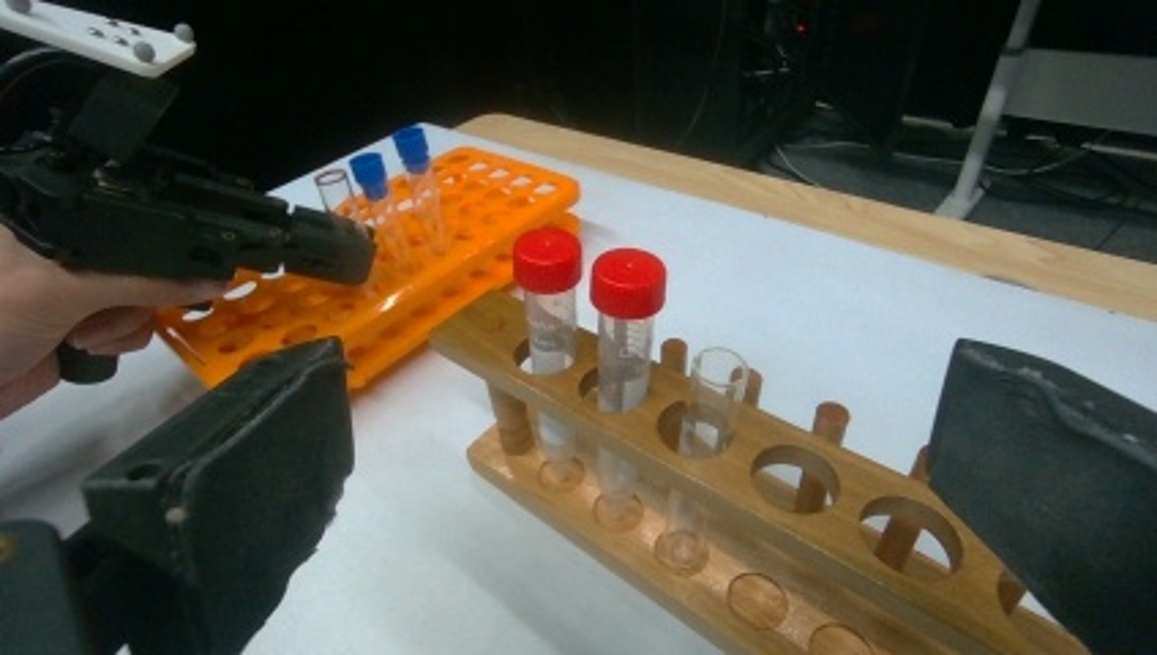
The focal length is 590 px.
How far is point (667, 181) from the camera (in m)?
0.521
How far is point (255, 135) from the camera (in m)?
1.089
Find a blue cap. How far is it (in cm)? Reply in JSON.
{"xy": [367, 165], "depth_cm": 28.4}
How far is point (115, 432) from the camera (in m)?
0.318
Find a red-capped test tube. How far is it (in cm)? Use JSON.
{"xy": [628, 271], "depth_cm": 16.0}
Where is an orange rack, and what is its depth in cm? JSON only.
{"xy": [508, 197], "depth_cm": 38.3}
